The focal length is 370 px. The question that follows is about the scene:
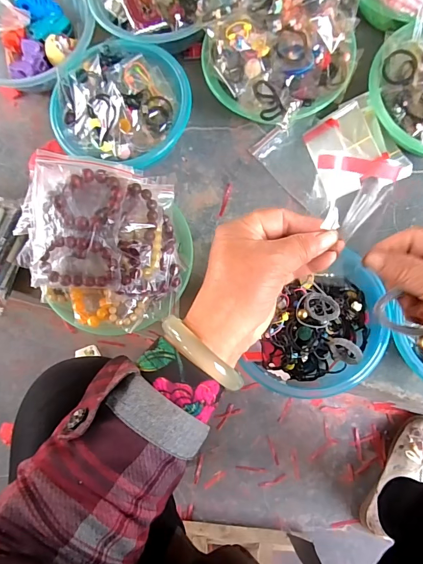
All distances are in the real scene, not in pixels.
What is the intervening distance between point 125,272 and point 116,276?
0.069 feet

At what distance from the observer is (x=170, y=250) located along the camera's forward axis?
1.762 feet

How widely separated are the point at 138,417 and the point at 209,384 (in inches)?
2.06

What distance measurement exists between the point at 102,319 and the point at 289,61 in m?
0.48

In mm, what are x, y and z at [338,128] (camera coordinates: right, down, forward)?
(208, -245, 648)

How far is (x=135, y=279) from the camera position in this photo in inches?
20.17

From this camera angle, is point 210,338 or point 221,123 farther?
point 221,123

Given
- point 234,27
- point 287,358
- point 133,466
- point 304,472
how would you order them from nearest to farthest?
point 133,466, point 287,358, point 234,27, point 304,472

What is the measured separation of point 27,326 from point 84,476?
674 millimetres

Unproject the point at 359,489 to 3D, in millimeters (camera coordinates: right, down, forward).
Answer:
(288, 404, 677)

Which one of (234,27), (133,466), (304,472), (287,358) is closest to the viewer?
(133,466)

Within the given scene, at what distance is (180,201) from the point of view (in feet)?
2.18

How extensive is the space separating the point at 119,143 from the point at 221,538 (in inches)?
28.01

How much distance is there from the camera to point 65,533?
21.8 centimetres

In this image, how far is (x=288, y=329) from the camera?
1.765 feet

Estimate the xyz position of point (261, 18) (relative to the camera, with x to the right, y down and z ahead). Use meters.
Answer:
(0.076, -0.394, 0.624)

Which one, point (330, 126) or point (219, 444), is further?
point (219, 444)

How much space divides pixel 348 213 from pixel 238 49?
0.30 m

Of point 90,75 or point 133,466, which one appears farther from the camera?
point 90,75

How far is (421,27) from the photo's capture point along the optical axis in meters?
0.64

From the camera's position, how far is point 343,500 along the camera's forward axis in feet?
2.22

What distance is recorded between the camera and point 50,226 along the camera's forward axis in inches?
18.70

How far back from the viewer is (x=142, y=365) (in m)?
0.25
